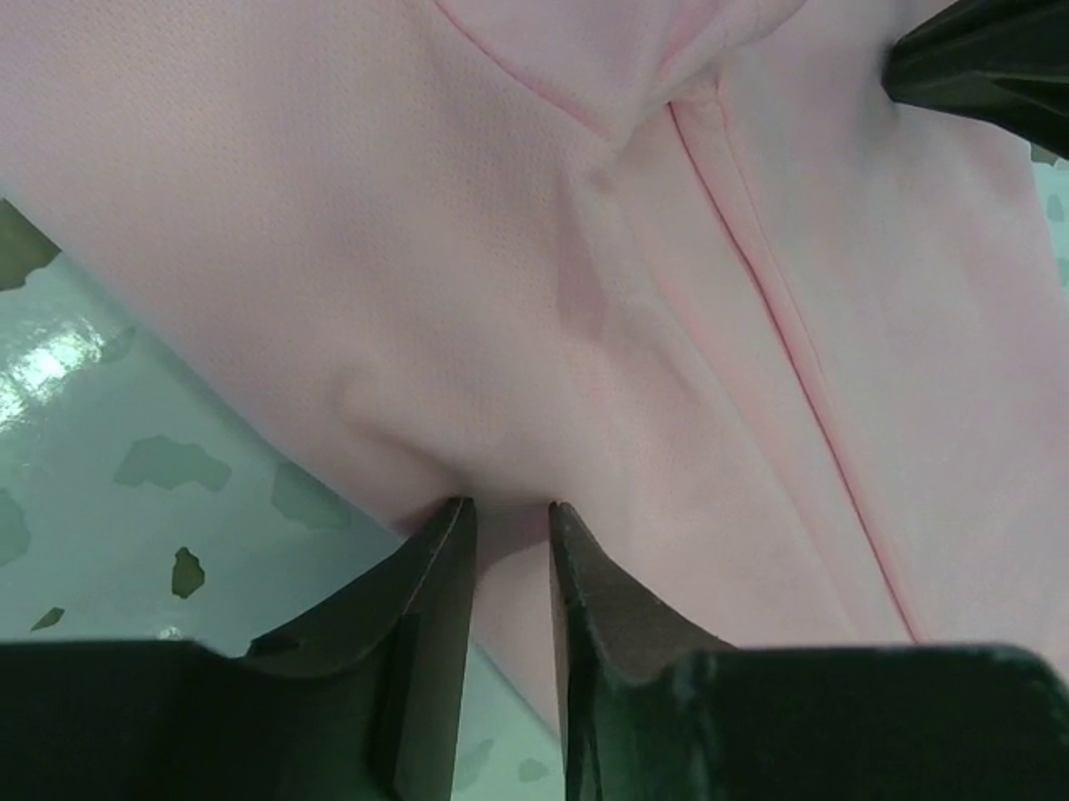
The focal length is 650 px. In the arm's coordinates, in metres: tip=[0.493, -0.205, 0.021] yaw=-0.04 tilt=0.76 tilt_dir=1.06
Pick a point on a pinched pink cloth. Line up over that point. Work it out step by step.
Pinched pink cloth: at (628, 259)
Spot straight below the gripper: (499, 504)
Gap right in the image ≈ 0.031 m
Gap up in the image ≈ 0.057 m
Image right, in the arm's axes = (cos(yaw), sin(yaw)) = (cos(-0.04), sin(-0.04)) = (0.999, -0.040)
Image up, in the arm's axes = (-sin(yaw), cos(yaw)) = (0.040, 0.999)
Move = gap right × image right + gap up × image up = 0.031 × (0.999, -0.040) + 0.057 × (0.040, 0.999) = (0.033, 0.056) m
New position = tip + move = (0.493, -0.205) + (0.033, 0.056) = (0.526, -0.149) m
Length of the move = √(0.033² + 0.056²) = 0.065 m
Already lined up (within 0.02 m)? 0.065 ≥ 0.02, so no
